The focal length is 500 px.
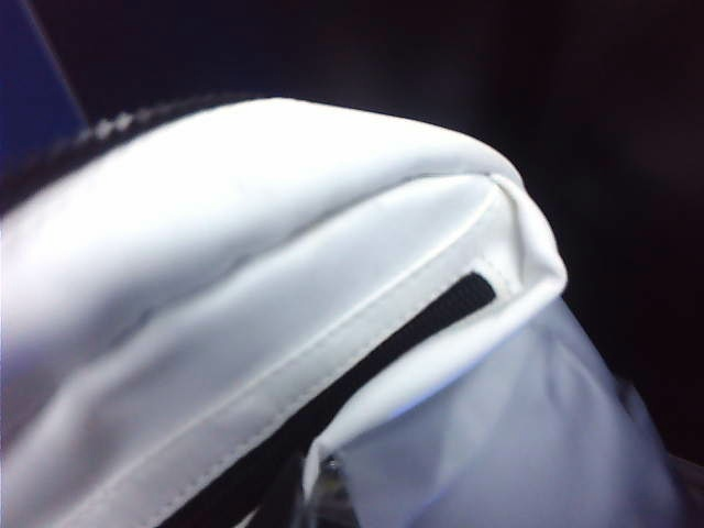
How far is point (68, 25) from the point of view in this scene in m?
0.331

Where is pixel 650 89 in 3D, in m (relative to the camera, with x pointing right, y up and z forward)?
(0.110, 0.065, 0.190)

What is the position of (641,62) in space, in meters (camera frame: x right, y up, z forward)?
(0.105, 0.074, 0.186)

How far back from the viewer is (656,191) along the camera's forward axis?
211 millimetres

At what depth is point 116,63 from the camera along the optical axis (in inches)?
13.02

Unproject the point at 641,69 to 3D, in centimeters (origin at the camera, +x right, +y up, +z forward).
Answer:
(10.6, 7.2, 18.8)

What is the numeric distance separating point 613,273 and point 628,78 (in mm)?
94

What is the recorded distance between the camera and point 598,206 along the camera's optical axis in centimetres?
22.8

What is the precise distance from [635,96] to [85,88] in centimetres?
35.0

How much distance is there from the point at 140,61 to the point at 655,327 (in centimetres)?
33.4

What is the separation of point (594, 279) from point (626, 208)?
0.044 meters

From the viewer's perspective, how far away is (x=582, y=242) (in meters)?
0.242

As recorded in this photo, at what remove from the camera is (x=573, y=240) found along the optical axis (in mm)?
243

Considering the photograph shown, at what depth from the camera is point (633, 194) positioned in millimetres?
216

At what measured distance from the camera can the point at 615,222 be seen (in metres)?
0.228

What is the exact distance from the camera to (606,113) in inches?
7.98
